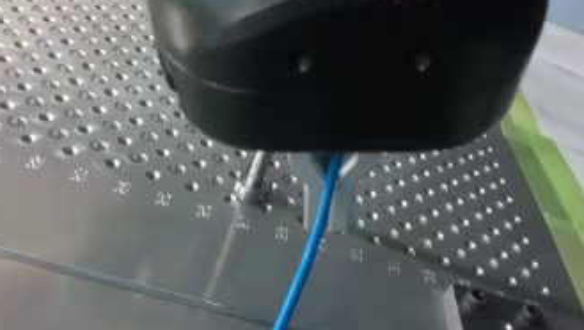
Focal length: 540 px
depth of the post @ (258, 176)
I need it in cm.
The depth is 27 cm.
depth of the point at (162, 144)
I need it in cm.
The depth is 29 cm.
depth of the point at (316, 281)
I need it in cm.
The depth is 25 cm.
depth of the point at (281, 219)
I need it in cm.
The depth is 27 cm.
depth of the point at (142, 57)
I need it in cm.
The depth is 35 cm.
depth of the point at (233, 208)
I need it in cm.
The depth is 27 cm.
